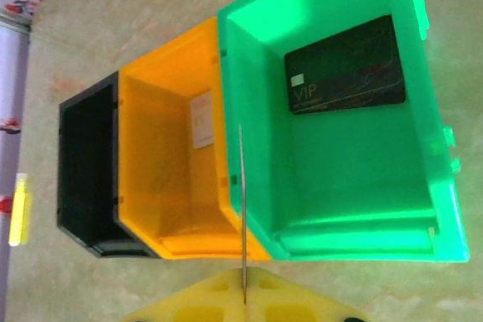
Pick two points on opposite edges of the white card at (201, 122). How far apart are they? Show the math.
Real span ≈ 5.5 cm
Edge pixels: (200, 95), (203, 147)
Span in pixels = √((203 − 200)² + (147 − 95)²) = 52 px
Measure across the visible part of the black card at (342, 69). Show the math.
Real span ≈ 6.1 cm
Edge pixels: (337, 33), (349, 109)
Span in pixels = √((349 − 337)² + (109 − 33)²) = 77 px
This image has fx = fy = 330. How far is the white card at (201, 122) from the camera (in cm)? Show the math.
Distance from the camera = focal length × real span / span in pixels = 330 × 5.5 / 52 = 34.9 cm
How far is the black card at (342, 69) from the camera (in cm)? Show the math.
Distance from the camera = focal length × real span / span in pixels = 330 × 6.1 / 77 = 26.1 cm
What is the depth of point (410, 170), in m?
0.21
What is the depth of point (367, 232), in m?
0.19
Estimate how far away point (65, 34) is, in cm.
56.8
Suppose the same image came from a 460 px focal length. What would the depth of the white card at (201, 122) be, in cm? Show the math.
Distance from the camera = focal length × real span / span in pixels = 460 × 5.5 / 52 = 48.7 cm
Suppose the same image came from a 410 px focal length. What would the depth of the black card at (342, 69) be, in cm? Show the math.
Distance from the camera = focal length × real span / span in pixels = 410 × 6.1 / 77 = 32.5 cm
